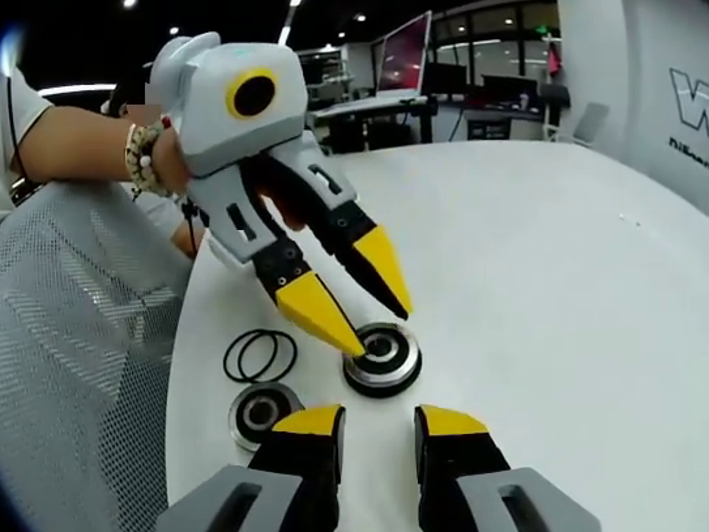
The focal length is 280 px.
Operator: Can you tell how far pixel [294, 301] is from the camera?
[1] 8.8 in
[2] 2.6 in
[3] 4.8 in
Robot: 3
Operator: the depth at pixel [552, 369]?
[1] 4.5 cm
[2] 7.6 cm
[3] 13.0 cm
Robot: 3
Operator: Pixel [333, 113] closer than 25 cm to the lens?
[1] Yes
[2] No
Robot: 2
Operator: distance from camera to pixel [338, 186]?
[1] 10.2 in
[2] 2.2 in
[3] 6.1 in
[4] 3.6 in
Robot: 3
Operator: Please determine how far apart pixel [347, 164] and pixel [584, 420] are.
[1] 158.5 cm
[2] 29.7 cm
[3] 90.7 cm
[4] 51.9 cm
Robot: 4
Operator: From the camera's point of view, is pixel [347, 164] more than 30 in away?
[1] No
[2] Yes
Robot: 1
